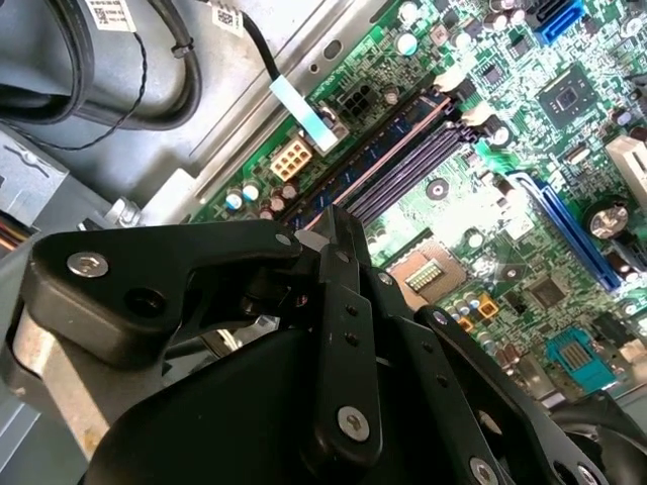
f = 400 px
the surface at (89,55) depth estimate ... 6.2 in.
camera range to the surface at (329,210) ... 6.0 in.
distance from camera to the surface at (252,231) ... 4.2 in.
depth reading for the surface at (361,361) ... 3.0 in.
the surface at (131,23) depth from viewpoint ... 6.5 in.
